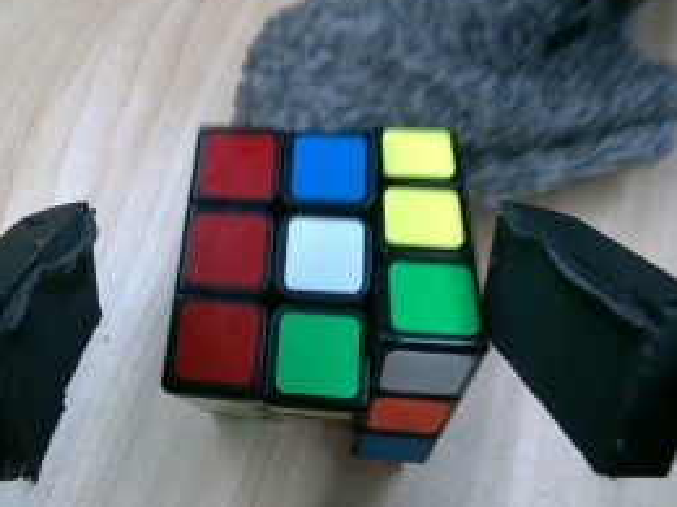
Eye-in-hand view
the depth at the multicoloured plastic puzzle cube at 326,282? No need to be exact. Answer 'absent' if you can't see it.
Around 10cm
Range to point 428,378? No need to be exact.
Around 10cm
